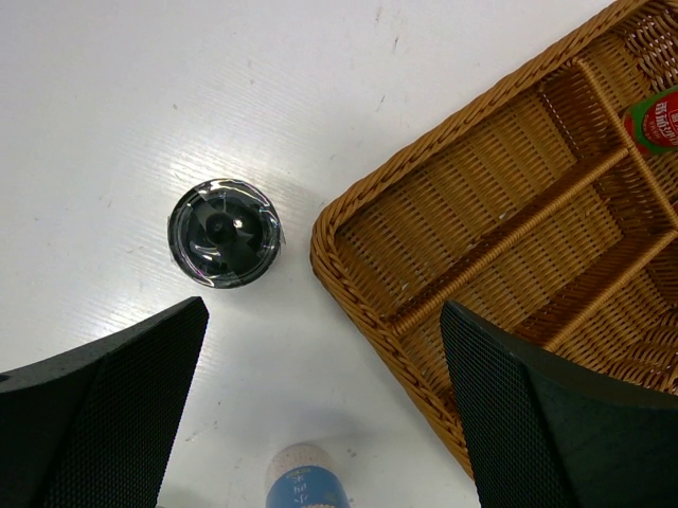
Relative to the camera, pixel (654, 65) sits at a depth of 15.4 inches.
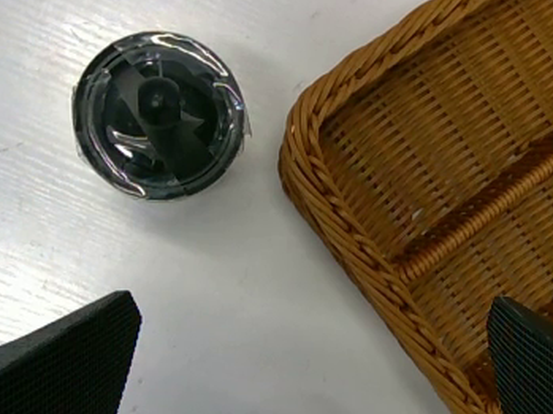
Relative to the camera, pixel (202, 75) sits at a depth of 9.0 inches.
